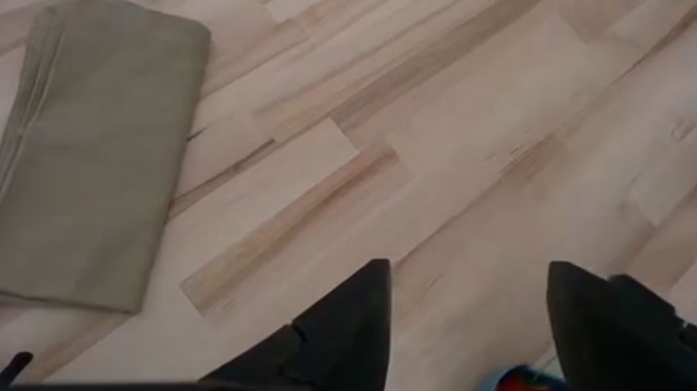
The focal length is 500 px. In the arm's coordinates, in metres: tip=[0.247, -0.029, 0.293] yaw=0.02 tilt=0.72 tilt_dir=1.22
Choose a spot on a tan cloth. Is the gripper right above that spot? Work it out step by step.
Tan cloth: at (59, 250)
Going straight down, the gripper lands at: (317, 344)
Error right in the picture: about -0.184 m
Error up in the picture: about 0.061 m
Picture right, in the arm's axes = (cos(yaw), sin(yaw)) = (cos(0.02), sin(0.02)) = (1.000, 0.020)
Picture up, in the arm's axes = (-sin(yaw), cos(yaw)) = (-0.020, 1.000)
Move = error right * picture right + error up * picture up = -0.184 * (1.000, 0.020) + 0.061 * (-0.020, 1.000) = (-0.185, 0.057) m
Target = tip + move = (0.247, -0.029) + (-0.185, 0.057) = (0.062, 0.028) m
Length of the move = sqrt((-0.185)^2 + 0.057^2) = 0.194 m
Lined up (within 0.02 m)? 0.194 >= 0.02, so no
